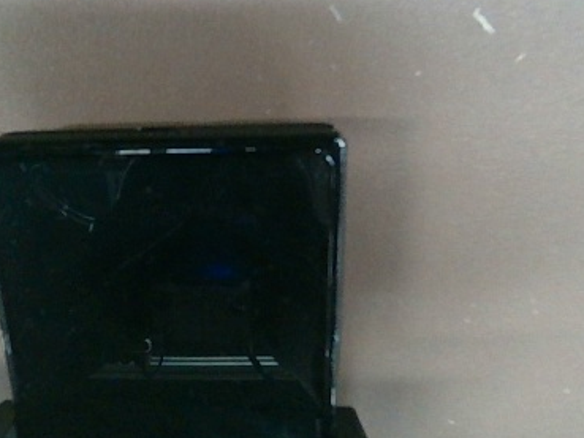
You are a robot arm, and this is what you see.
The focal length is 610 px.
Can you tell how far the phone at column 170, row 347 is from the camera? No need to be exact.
13 cm
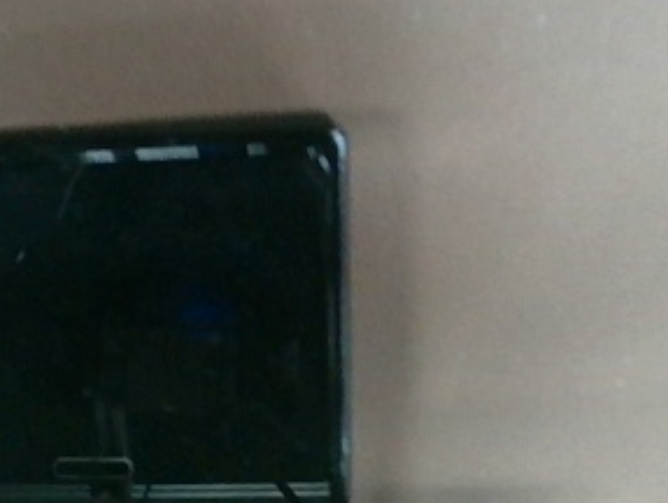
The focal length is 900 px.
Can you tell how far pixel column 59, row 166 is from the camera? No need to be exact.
11 cm
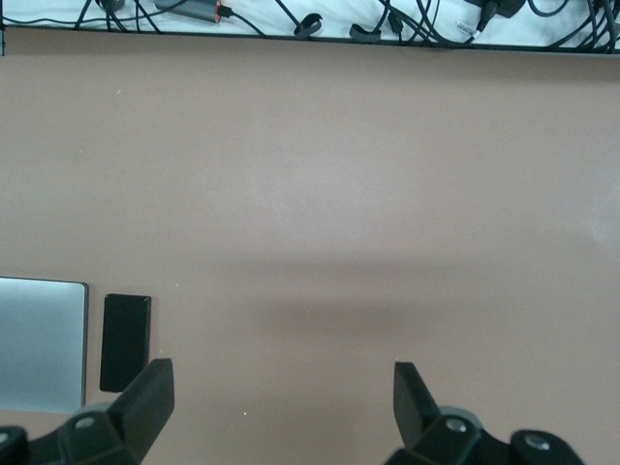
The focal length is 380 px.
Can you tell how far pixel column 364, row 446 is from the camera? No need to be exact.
60 cm
